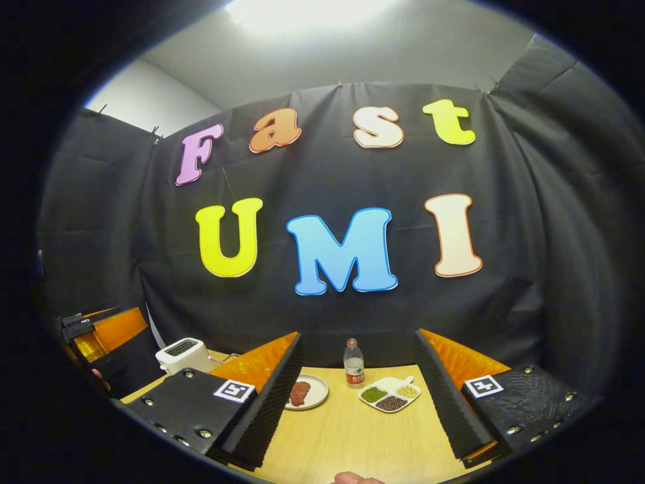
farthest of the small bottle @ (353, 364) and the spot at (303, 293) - The spot at (303, 293).
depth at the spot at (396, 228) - 65.9 cm.
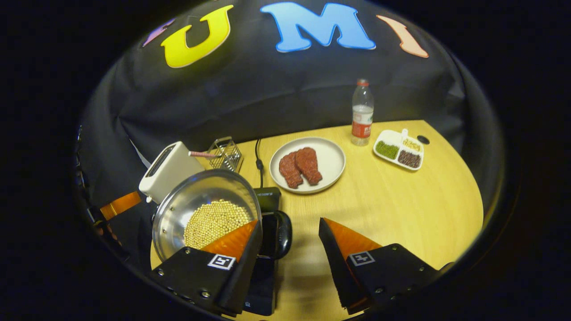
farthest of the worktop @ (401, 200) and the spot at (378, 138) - The spot at (378, 138).
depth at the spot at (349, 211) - 26.8 cm.
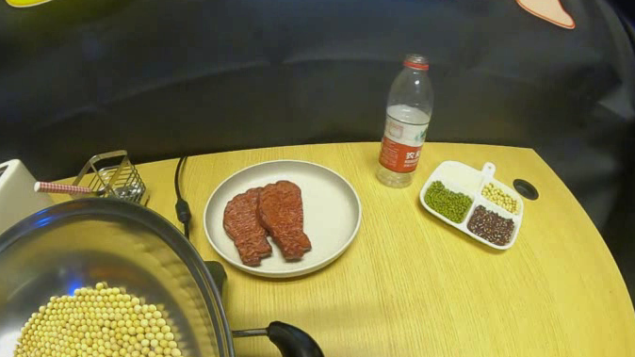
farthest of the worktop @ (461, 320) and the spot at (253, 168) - The spot at (253, 168).
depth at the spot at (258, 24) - 39.8 cm.
